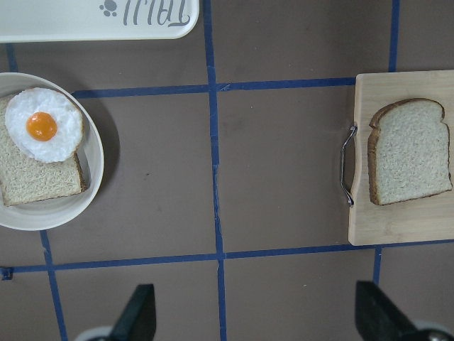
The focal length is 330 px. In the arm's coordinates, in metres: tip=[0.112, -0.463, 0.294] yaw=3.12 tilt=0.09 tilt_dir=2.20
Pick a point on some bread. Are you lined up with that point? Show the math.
Bread: pixel (408, 138)
Where the gripper would land: (226, 174)
Gap right in the picture: about 0.241 m
Gap up in the picture: about 0.044 m
Picture right, in the arm's axes = (cos(yaw), sin(yaw)) = (cos(3.12), sin(3.12)) = (-1.000, 0.022)
Picture up, in the arm's axes = (-sin(yaw), cos(yaw)) = (-0.022, -1.000)
Move = gap right * picture right + gap up * picture up = 0.241 * (-1.000, 0.022) + 0.044 * (-0.022, -1.000) = (-0.242, -0.039) m
Goal = tip + move = (0.112, -0.463) + (-0.242, -0.039) = (-0.130, -0.502) m
Length of the move = sqrt((-0.242)^2 + (-0.039)^2) = 0.245 m
Lined up (within 0.02 m)? 0.245 >= 0.02, so no
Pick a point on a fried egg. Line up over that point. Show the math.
Fried egg: pixel (43, 121)
Where the gripper would land: (226, 174)
Gap right in the picture: about -0.218 m
Gap up in the picture: about 0.079 m
Picture right, in the arm's axes = (cos(yaw), sin(yaw)) = (cos(3.12), sin(3.12)) = (-1.000, 0.022)
Picture up, in the arm's axes = (-sin(yaw), cos(yaw)) = (-0.022, -1.000)
Move = gap right * picture right + gap up * picture up = -0.218 * (-1.000, 0.022) + 0.079 * (-0.022, -1.000) = (0.216, -0.084) m
Goal = tip + move = (0.112, -0.463) + (0.216, -0.084) = (0.328, -0.547) m
Length of the move = sqrt(0.216^2 + (-0.084)^2) = 0.232 m
Lined up already (within 0.02 m)? 0.232 >= 0.02, so no
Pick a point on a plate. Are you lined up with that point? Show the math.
Plate: pixel (50, 213)
Where the gripper would land: (226, 174)
Gap right in the picture: about -0.236 m
Gap up in the picture: about -0.042 m
Picture right, in the arm's axes = (cos(yaw), sin(yaw)) = (cos(3.12), sin(3.12)) = (-1.000, 0.022)
Picture up, in the arm's axes = (-sin(yaw), cos(yaw)) = (-0.022, -1.000)
Move = gap right * picture right + gap up * picture up = -0.236 * (-1.000, 0.022) + (-0.042) * (-0.022, -1.000) = (0.237, 0.037) m
Goal = tip + move = (0.112, -0.463) + (0.237, 0.037) = (0.349, -0.426) m
Length of the move = sqrt(0.237^2 + 0.037^2) = 0.240 m
Lined up (within 0.02 m)? 0.240 >= 0.02, so no
